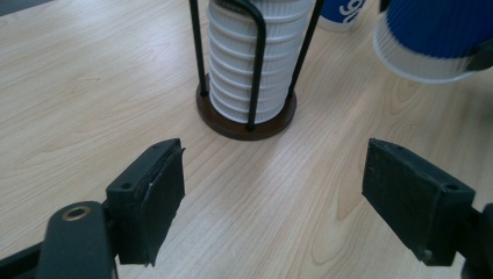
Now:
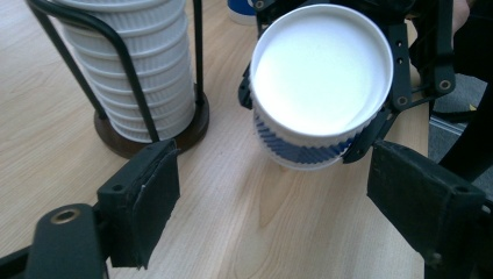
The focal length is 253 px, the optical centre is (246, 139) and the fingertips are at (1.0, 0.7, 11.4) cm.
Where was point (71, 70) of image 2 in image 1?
[194, 45]
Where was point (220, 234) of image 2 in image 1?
[299, 218]
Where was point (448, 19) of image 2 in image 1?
out of view
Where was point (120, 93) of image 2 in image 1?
[238, 73]
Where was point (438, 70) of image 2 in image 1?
out of view
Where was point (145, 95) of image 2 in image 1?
[261, 78]
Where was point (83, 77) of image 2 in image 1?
[201, 54]
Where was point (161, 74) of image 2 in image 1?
[277, 61]
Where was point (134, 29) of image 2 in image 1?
[274, 17]
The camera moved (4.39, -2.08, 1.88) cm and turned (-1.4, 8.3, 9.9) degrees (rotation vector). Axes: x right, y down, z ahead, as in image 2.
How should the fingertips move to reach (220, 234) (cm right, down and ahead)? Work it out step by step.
In image 1: (299, 218)
Lens distortion: small
With the camera's turn undone = (299, 218) rotated by (1.4, -8.3, -9.9) degrees = (273, 203)
Disparity in x = 273 − 220 = 53 px
Pixels from centre = 273 − 246 = 27 px
Depth = (focal length × move right − pixels from centre × move ahead) ÷ disparity = (253 × 4.39 − 27 × 1.88) ÷ 53 = (1110.67 − 50.76) ÷ 53 = 1059.91 ÷ 53 = 20.0 cm
Right of the camera = (x − centre x) × depth ÷ focal length = (220 − 246) × 20.0 ÷ 253 = -2.1 cm
Down from the camera = (y − centre y) × depth ÷ focal length = (234 − 139) × 20.0 ÷ 253 = 7.5 cm
Offset = (right, down, depth) − fingertips = (-2.1, 7.5, 20.0) − (1.0, 0.7, 11.4) = (-3.1, 6.8, 8.6) cm
If I closed now, would that point be between the fingertips? no
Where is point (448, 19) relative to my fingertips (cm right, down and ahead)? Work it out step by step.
In image 1: out of view, so can't triangulate
Depth ≈ 13.7 cm
Right of the camera = (x − centre x) × depth ÷ focal length = (448 − 246) × 13.7 ÷ 253 = 10.9 cm
Down from the camera = (y − centre y) × depth ÷ focal length = (19 − 139) × 13.7 ÷ 253 = -6.5 cm
Offset = (right, down, depth) − fingertips = (10.9, -6.5, 13.7) − (1.0, 0.7, 11.4) = (9.9, -7.2, 2.3) cm
If I closed now, would that point be between the fingertips? no
